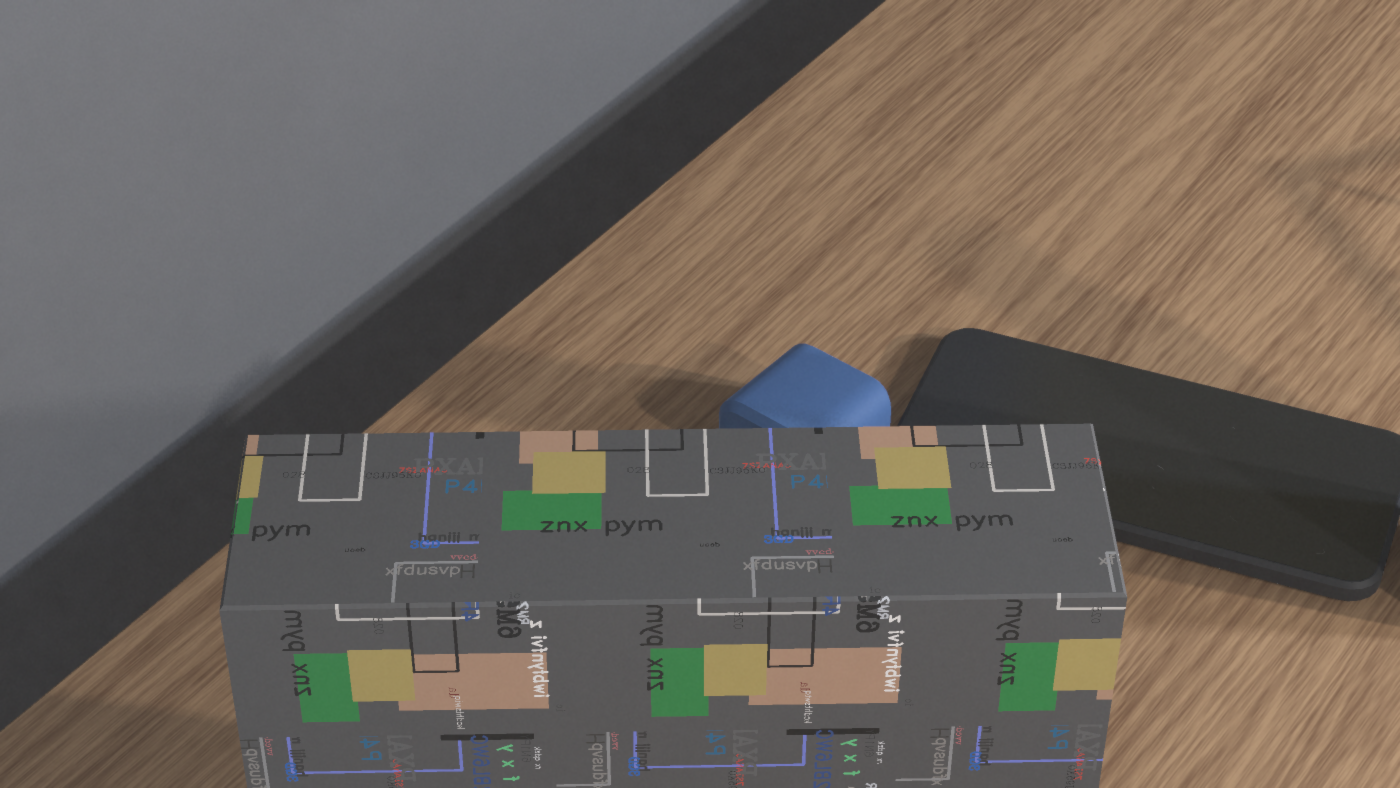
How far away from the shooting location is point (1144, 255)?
0.95 meters

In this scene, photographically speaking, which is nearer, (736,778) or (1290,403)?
(736,778)

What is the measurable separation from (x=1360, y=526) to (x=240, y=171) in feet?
1.22

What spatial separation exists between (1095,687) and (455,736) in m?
0.15

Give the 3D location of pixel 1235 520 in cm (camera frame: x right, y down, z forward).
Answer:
(16.4, 3.9, 84.2)

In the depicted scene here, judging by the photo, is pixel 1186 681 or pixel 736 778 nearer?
pixel 736 778

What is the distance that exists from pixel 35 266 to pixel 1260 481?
1.248 feet

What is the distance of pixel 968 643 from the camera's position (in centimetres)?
61.7

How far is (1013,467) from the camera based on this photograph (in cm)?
63.9

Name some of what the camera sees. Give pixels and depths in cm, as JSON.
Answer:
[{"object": "phone", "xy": [1192, 460], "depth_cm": 86.2}]

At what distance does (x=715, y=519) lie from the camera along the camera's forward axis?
0.62m

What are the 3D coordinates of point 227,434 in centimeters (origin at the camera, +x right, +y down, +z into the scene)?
(-16.2, 1.4, 94.6)

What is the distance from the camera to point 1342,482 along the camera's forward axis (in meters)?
0.85

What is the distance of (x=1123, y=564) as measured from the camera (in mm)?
839

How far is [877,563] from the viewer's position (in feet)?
2.02

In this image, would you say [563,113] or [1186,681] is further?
[563,113]

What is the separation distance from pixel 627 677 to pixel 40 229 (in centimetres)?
29.5

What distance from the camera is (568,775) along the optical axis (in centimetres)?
64.3
